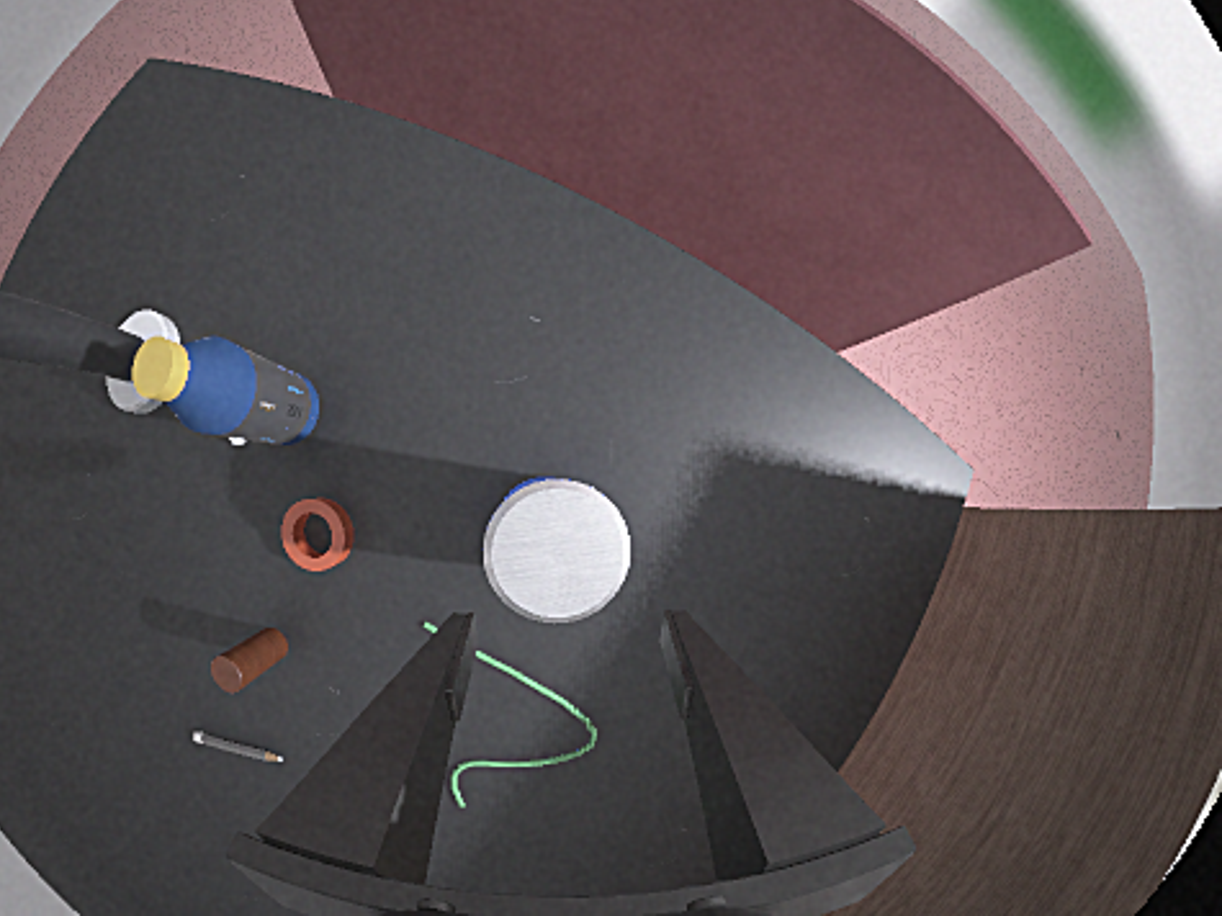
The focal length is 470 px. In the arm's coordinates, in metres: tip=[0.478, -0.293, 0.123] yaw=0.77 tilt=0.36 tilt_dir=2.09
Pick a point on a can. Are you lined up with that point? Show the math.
Can: at (556, 549)
Going straight down, the gripper lands at: (551, 571)
Error right in the image ≈ 0.003 m
Error up in the image ≈ 0.010 m
Image right, in the arm's axes = (cos(yaw), sin(yaw)) = (cos(0.77), sin(0.77)) = (0.718, 0.696)
Image up, in the arm's axes = (-sin(yaw), cos(yaw)) = (-0.696, 0.718)
Move = error right * image right + error up * image up = 0.003 * (0.718, 0.696) + 0.010 * (-0.696, 0.718) = (-0.005, 0.009) m
Goal = tip + move = (0.478, -0.293) + (-0.005, 0.009) = (0.473, -0.284) m
Distance to move = sqrt((-0.005)^2 + 0.009^2) = 0.010 m
Lined up (within 0.02 m)? 0.010 < 0.02, so yes
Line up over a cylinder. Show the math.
Cylinder: at (248, 659)
Going straight down, the gripper lands at: (551, 571)
Error right in the image ≈ -0.201 m
Error up in the image ≈ -0.088 m
Image right, in the arm's axes = (cos(yaw), sin(yaw)) = (cos(0.77), sin(0.77)) = (0.718, 0.696)
Image up, in the arm's axes = (-sin(yaw), cos(yaw)) = (-0.696, 0.718)
Move = error right * image right + error up * image up = -0.201 * (0.718, 0.696) + (-0.088) * (-0.696, 0.718) = (-0.083, -0.203) m
Goal = tip + move = (0.478, -0.293) + (-0.083, -0.203) = (0.395, -0.496) m
Distance to move = sqrt((-0.083)^2 + (-0.203)^2) = 0.219 m
Lined up to begin with (within 0.02 m)? 0.219 >= 0.02, so no
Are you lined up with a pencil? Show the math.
Pencil: at (235, 747)
Going straight down, the gripper lands at: (551, 571)
Error right in the image ≈ -0.271 m
Error up in the image ≈ -0.204 m
Image right, in the arm's axes = (cos(yaw), sin(yaw)) = (cos(0.77), sin(0.77)) = (0.718, 0.696)
Image up, in the arm's axes = (-sin(yaw), cos(yaw)) = (-0.696, 0.718)
Move = error right * image right + error up * image up = -0.271 * (0.718, 0.696) + (-0.204) * (-0.696, 0.718) = (-0.053, -0.335) m
Goal = tip + move = (0.478, -0.293) + (-0.053, -0.335) = (0.425, -0.628) m
Distance to move = sqrt((-0.053)^2 + (-0.335)^2) = 0.339 m
Lined up (within 0.02 m)? 0.339 >= 0.02, so no
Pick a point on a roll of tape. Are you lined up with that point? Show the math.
Roll of tape: at (304, 546)
Going straight down, the gripper lands at: (551, 571)
Error right in the image ≈ -0.172 m
Error up in the image ≈ -0.013 m (measured parallel to the ground, though from here the point appears above the landing spot)
Image right, in the arm's axes = (cos(yaw), sin(yaw)) = (cos(0.77), sin(0.77)) = (0.718, 0.696)
Image up, in the arm's axes = (-sin(yaw), cos(yaw)) = (-0.696, 0.718)
Move = error right * image right + error up * image up = -0.172 * (0.718, 0.696) + (-0.013) * (-0.696, 0.718) = (-0.114, -0.129) m
Goal = tip + move = (0.478, -0.293) + (-0.114, -0.129) = (0.364, -0.422) m
Distance to move = sqrt((-0.114)^2 + (-0.129)^2) = 0.172 m
Lined up (within 0.02 m)? 0.172 >= 0.02, so no
